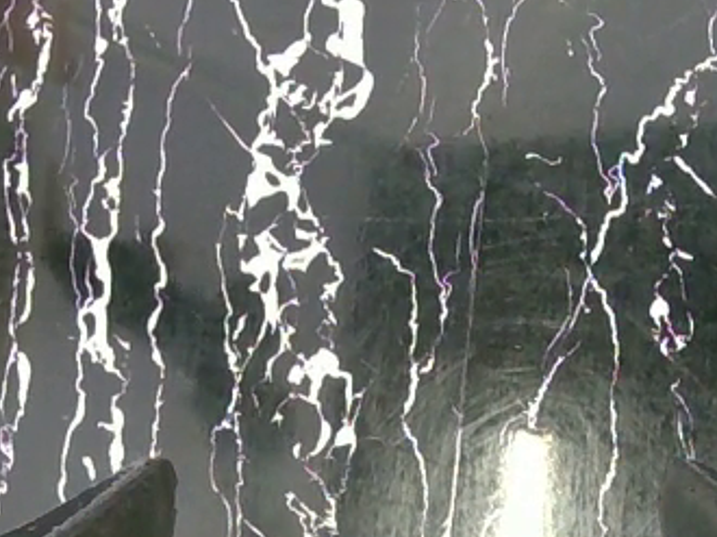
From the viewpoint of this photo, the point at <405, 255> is 32.8 centimetres away.
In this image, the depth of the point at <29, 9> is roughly 45.9 centimetres.
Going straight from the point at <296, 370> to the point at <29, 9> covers 24.6 centimetres.
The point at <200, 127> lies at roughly 38.9 centimetres from the camera.
